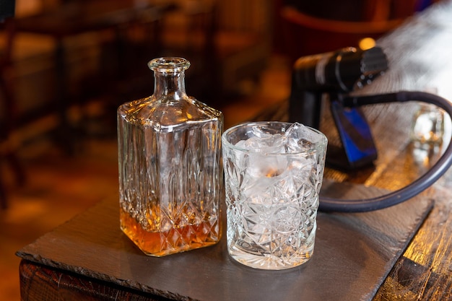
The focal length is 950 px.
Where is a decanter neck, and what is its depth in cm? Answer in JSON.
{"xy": [169, 77], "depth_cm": 80.6}
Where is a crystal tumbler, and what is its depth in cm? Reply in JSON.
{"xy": [272, 193], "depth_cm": 78.9}
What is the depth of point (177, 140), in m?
0.805
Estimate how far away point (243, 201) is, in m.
0.803
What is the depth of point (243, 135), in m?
0.829
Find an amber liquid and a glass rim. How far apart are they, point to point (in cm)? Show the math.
Amber liquid: at (170, 236), depth ≈ 82.1 cm
Glass rim: at (287, 124), depth ≈ 84.5 cm
Gap in the image plane ≈ 14.2 cm
Depth gap = 84.5 - 82.1 = 2.4 cm
Total distance = sqrt(gap in the image plane^2 + depth gap^2) = sqrt(14.2^2 + 2.4^2) = 14.4 cm
